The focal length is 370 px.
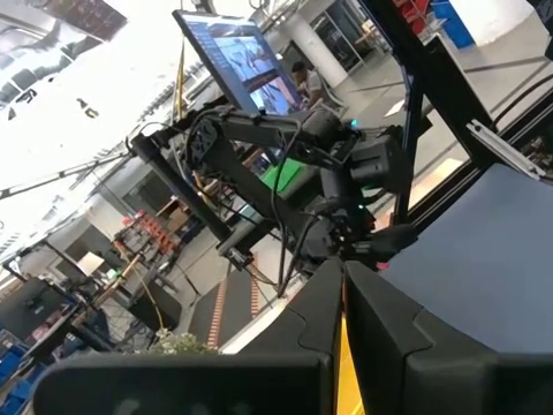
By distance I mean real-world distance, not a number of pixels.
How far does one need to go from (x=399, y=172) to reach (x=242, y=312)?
2752 millimetres

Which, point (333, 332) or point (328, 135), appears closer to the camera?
point (333, 332)

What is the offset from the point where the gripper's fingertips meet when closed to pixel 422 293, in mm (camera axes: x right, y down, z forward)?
(203, 111, 443)

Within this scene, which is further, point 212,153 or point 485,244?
point 212,153

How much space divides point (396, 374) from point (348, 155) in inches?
18.52

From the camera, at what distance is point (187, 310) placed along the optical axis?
4171 mm

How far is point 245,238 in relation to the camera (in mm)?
1108

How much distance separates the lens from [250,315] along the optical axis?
292.3 centimetres

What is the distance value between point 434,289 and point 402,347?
534mm

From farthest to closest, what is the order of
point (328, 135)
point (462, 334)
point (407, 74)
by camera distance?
1. point (407, 74)
2. point (328, 135)
3. point (462, 334)

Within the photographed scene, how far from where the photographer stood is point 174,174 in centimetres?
107.1

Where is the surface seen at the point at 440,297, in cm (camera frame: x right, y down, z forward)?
(23.6, 13.0, 51.6)

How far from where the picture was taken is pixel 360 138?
20.18 inches

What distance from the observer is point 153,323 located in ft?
13.172

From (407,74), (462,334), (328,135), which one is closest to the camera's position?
(462,334)

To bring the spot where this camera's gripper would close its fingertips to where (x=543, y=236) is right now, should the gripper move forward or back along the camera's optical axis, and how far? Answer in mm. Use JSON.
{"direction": "forward", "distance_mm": 352}

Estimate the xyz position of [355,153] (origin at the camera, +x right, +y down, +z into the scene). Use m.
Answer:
(0.110, -0.074, 0.511)

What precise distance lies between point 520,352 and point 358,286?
0.397m

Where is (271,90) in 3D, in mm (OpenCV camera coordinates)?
(-14, -362, 1164)

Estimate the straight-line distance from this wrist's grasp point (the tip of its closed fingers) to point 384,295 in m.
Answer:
0.031

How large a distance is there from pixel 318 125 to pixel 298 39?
486.3 centimetres

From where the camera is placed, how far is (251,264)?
123.4cm

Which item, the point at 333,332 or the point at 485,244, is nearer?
the point at 333,332

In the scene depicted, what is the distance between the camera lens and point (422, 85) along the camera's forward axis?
64.2 cm

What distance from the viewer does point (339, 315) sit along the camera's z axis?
0.229 feet

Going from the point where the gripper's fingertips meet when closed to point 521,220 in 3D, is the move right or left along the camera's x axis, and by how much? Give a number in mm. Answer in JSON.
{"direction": "right", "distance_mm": 336}

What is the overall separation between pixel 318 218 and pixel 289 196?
0.513 meters
